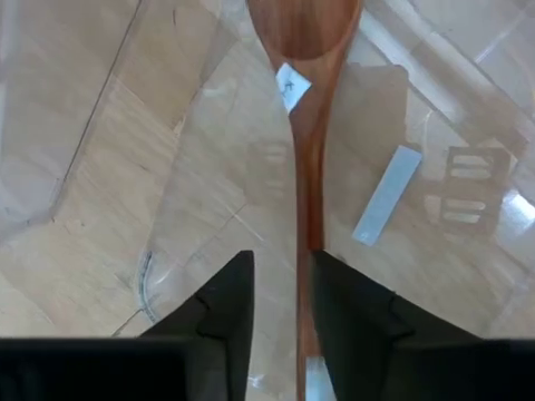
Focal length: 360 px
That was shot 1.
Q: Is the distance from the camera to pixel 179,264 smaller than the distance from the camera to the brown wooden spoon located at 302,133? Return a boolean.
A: false
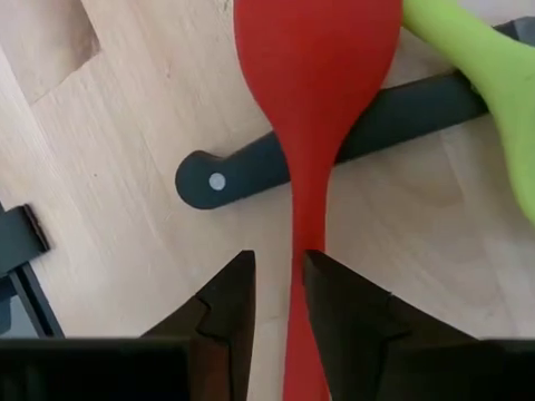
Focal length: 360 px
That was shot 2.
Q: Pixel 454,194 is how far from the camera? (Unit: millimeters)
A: 107 millimeters
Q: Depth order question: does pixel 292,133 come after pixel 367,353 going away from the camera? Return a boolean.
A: true
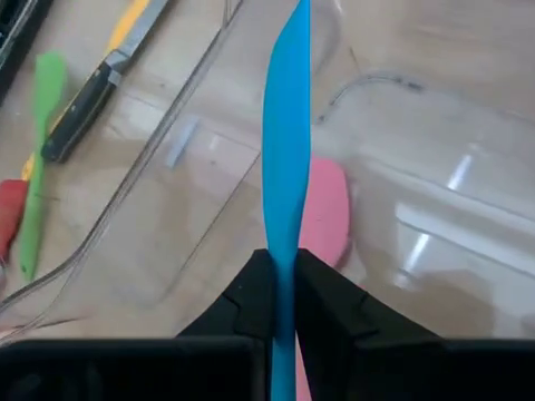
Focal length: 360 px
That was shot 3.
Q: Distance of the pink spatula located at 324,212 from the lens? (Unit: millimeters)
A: 178 millimeters
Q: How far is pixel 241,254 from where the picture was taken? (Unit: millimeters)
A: 200 millimeters
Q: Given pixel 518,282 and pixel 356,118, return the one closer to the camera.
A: pixel 518,282
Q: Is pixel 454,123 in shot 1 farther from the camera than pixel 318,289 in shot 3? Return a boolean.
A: true
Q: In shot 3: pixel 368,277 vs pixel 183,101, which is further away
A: pixel 183,101
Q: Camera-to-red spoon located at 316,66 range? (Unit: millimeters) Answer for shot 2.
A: 85 millimeters
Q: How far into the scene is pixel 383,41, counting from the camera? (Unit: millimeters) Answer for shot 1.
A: 125 millimeters
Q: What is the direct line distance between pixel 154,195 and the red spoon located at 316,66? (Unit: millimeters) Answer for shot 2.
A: 84 millimeters
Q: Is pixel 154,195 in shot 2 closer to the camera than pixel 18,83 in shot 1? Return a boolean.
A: true
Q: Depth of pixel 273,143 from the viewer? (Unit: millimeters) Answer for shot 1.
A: 143 millimeters
